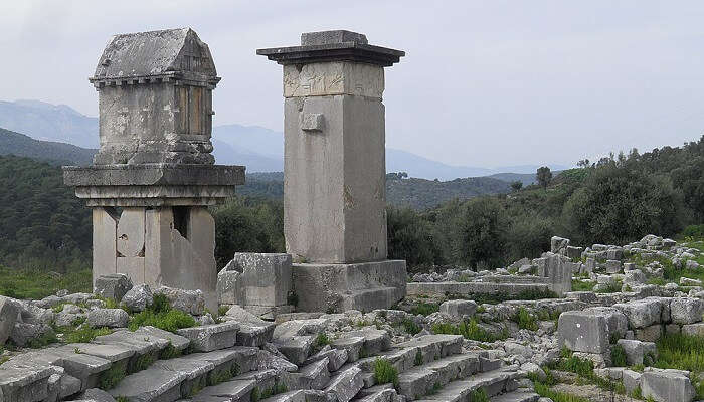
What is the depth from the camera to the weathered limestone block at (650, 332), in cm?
1284.4
